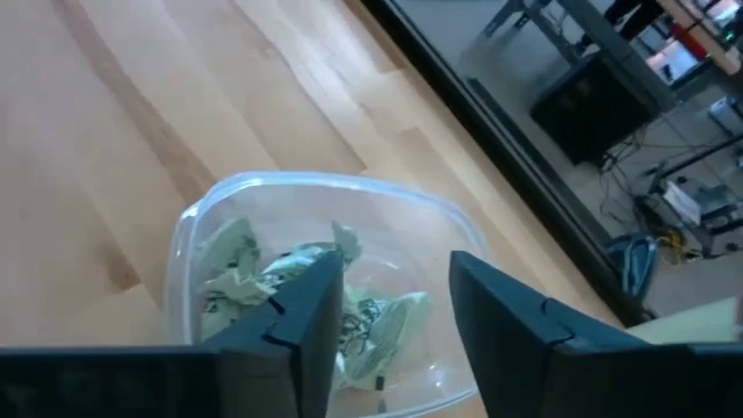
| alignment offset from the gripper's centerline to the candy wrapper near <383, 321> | left 0.4 centimetres, then down 5.5 centimetres |
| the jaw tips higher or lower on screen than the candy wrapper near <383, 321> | higher |
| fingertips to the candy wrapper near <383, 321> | 7.3 centimetres |
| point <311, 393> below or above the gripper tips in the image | below |
